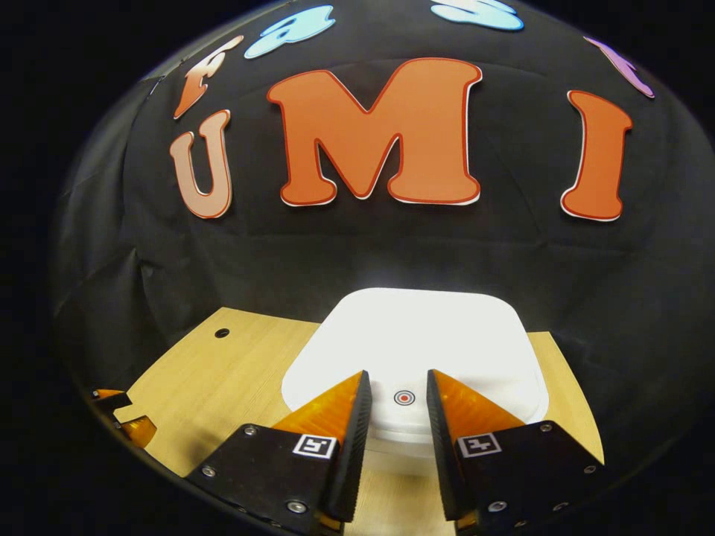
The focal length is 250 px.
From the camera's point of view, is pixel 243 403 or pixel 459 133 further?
pixel 243 403

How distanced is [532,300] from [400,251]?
1.040 ft

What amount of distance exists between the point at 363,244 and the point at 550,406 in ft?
1.702

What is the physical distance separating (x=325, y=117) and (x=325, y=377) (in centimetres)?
37.9

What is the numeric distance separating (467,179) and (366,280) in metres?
0.285

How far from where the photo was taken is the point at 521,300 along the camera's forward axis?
1.361 feet

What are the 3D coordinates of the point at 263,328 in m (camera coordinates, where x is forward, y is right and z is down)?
(0.627, -0.274, 0.190)

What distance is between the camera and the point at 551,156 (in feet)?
0.777

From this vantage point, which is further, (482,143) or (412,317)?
(482,143)

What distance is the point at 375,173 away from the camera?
33.5cm

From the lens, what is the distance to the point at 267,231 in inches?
18.55

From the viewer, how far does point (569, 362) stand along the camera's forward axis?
41.5cm

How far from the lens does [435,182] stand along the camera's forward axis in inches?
12.59

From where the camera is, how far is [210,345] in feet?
1.810

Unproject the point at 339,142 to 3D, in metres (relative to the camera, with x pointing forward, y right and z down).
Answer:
(0.318, -0.034, -0.215)

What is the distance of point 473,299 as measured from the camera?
231mm

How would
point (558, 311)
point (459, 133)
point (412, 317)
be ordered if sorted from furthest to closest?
point (558, 311), point (459, 133), point (412, 317)

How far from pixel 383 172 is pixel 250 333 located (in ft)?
1.873

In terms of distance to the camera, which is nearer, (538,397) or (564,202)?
(538,397)

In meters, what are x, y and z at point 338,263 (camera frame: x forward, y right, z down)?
(0.469, -0.038, -0.011)

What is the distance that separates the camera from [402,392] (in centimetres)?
13.7

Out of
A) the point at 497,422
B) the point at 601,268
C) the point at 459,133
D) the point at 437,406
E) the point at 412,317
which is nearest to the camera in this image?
the point at 497,422

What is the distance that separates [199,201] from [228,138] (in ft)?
0.674
